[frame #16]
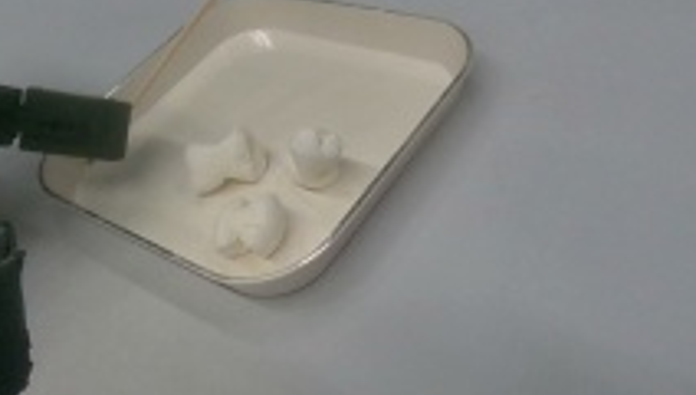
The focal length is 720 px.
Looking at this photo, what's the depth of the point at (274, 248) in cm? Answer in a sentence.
The point at (274, 248) sits 25.5 cm from the camera.
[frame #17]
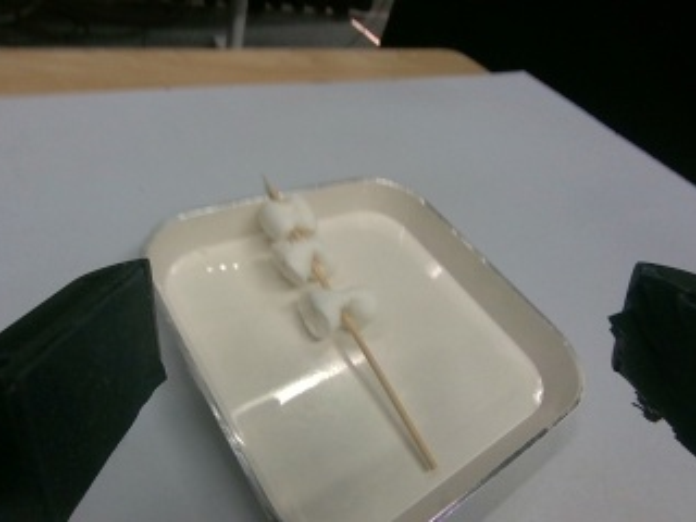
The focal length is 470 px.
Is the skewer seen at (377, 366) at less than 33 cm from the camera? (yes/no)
Yes.
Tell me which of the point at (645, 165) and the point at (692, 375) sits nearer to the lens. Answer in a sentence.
Comparing the point at (645, 165) and the point at (692, 375), the smaller distance from the camera belongs to the point at (692, 375).
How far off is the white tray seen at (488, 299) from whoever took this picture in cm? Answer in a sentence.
Looking through the camera, the white tray seen at (488, 299) is about 23.3 cm away.
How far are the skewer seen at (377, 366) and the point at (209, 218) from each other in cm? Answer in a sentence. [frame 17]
A string stretched from the skewer seen at (377, 366) to the point at (209, 218) would measure 9.7 cm.
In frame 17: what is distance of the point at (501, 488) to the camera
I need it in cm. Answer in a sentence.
The scene depth at the point at (501, 488) is 17.5 cm.
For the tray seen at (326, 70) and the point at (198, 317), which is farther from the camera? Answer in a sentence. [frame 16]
Comparing the tray seen at (326, 70) with the point at (198, 317), the object at greater depth is the tray seen at (326, 70).
